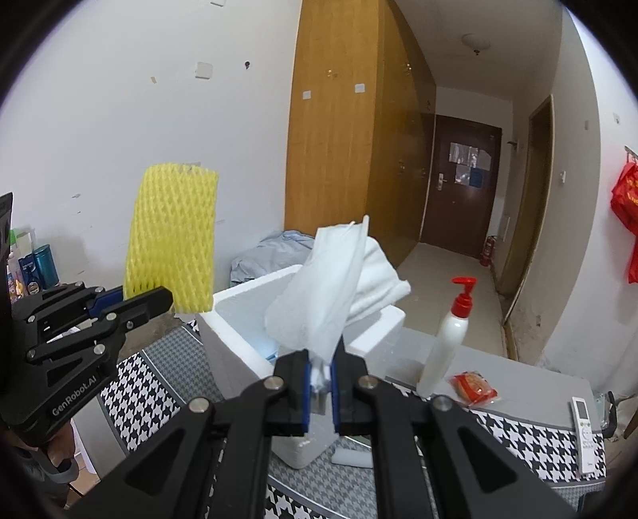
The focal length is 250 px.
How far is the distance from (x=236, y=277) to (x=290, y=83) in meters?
1.305

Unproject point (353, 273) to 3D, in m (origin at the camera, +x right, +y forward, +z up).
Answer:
(0.017, 0.124, -0.001)

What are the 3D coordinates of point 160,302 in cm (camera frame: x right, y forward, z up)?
(-10.4, 13.4, -2.0)

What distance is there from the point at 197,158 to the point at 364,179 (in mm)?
893

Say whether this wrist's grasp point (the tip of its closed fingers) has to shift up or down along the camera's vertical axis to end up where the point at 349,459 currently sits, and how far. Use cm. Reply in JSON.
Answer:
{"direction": "down", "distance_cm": 19.0}

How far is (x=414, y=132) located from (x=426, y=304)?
1624 millimetres

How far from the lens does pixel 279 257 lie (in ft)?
4.549

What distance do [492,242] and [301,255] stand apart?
9.730 ft

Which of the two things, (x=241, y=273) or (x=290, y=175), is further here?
(x=290, y=175)

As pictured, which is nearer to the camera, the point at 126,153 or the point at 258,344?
the point at 258,344

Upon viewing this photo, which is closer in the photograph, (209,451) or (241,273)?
(209,451)

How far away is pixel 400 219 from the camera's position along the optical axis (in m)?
2.158

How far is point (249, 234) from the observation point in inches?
57.08

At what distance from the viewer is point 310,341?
0.343ft

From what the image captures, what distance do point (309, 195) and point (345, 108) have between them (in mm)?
605

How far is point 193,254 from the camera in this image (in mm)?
154

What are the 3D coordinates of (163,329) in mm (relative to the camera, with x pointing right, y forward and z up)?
(-816, 1063, -303)

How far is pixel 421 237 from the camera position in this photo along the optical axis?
361.5cm

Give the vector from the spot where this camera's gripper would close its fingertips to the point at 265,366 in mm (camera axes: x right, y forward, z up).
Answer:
(-44, 52, -39)

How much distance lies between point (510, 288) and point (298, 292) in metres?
2.926

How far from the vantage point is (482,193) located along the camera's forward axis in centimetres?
283.9

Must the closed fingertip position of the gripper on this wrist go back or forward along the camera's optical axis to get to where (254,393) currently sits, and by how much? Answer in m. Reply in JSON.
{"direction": "back", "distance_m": 0.057}

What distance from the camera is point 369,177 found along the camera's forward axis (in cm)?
127.3

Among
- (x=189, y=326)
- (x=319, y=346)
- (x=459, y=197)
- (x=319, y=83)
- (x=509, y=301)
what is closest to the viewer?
(x=319, y=346)

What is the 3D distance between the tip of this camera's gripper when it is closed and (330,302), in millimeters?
26

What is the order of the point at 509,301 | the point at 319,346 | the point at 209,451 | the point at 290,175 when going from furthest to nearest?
the point at 509,301 → the point at 290,175 → the point at 319,346 → the point at 209,451

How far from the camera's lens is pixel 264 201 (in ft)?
4.837
